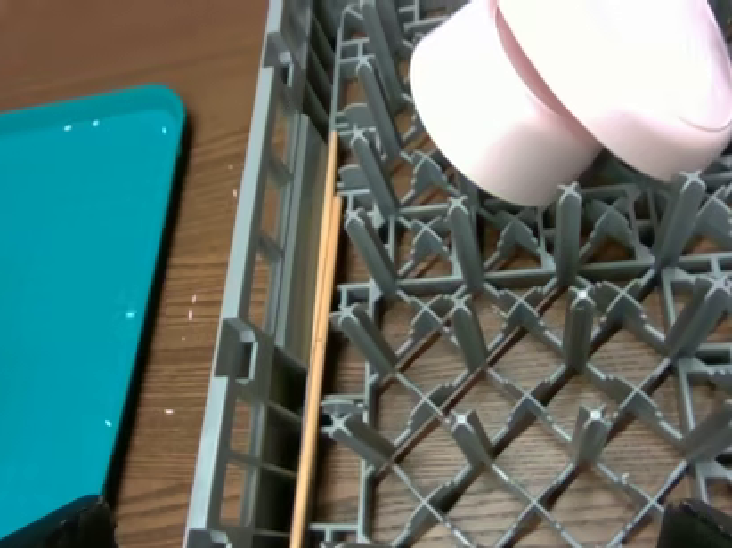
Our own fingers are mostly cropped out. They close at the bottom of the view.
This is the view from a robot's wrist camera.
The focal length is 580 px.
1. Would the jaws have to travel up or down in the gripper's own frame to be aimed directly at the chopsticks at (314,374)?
Down
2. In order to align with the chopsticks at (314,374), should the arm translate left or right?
Left
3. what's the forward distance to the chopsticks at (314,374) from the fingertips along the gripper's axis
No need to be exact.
0.22 metres
